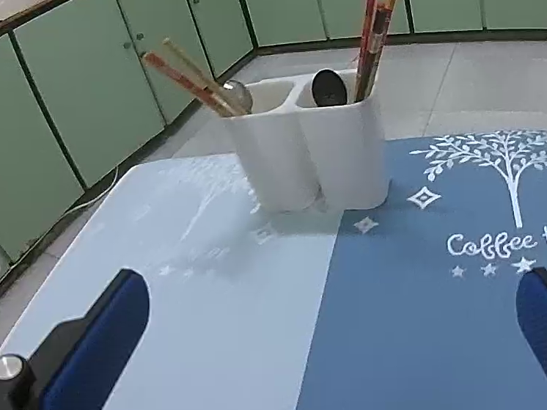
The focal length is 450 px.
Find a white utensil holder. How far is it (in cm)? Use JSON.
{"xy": [346, 141], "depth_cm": 40.3}
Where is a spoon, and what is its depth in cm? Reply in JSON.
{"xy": [330, 92], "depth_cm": 43.5}
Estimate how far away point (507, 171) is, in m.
0.44
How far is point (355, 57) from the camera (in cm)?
222.3
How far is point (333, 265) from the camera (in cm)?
39.2
